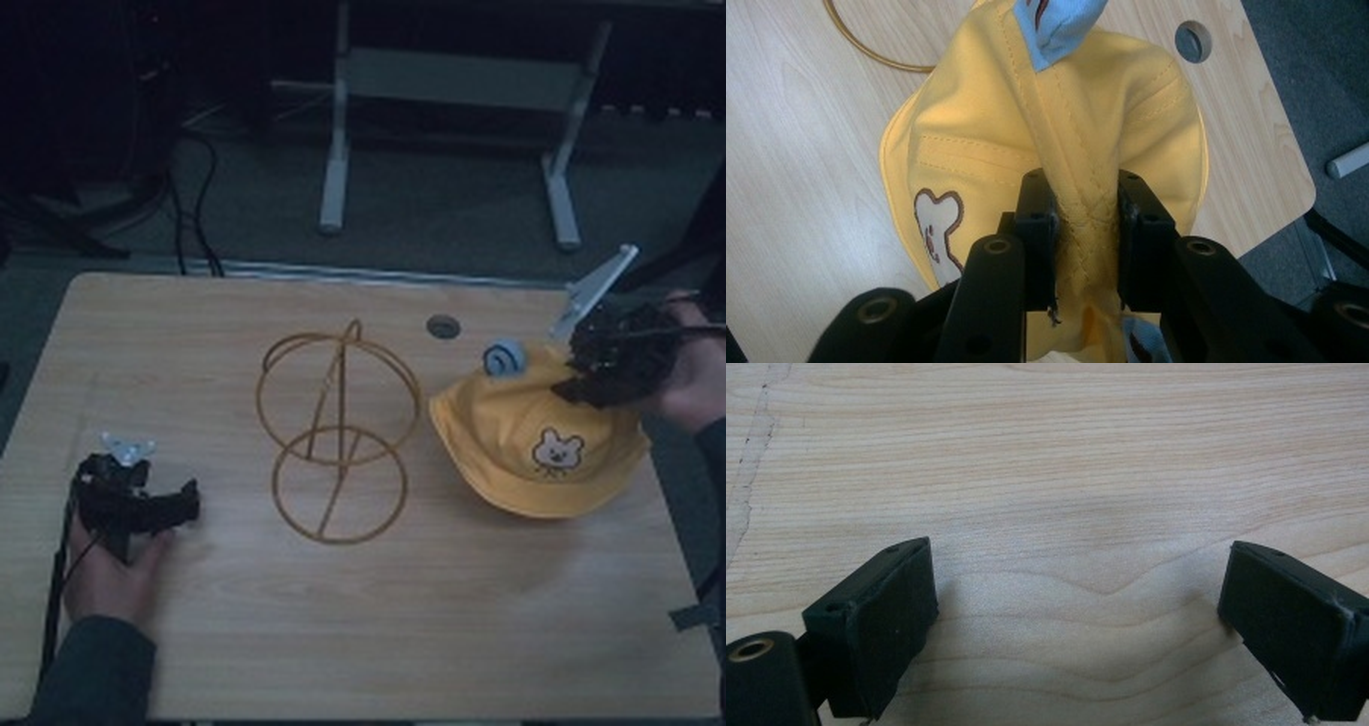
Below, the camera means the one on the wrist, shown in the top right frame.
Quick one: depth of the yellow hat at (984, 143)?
115 mm
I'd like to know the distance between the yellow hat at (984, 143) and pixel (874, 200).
222 mm
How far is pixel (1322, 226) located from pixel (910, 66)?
1397 mm
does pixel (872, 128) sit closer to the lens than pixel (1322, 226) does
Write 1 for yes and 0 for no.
1
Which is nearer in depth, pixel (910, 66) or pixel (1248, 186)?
pixel (910, 66)
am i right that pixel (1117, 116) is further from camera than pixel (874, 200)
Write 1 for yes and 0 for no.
0
